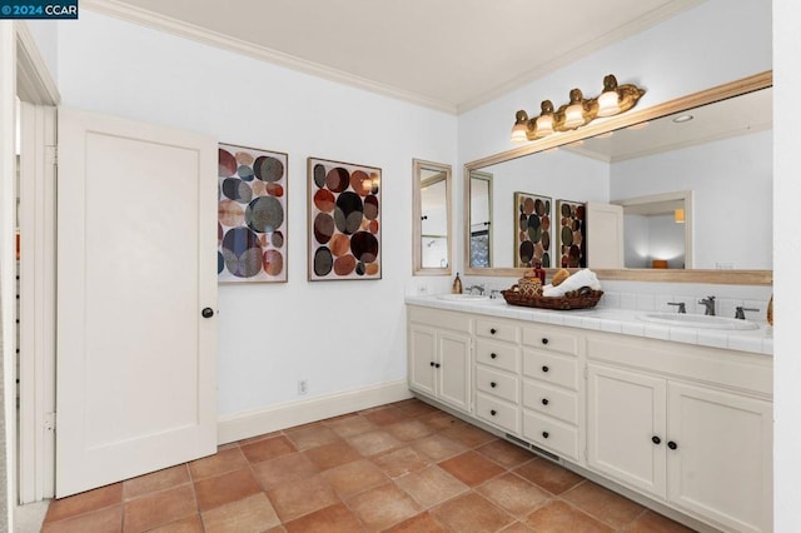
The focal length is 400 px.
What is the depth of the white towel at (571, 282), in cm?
249.2
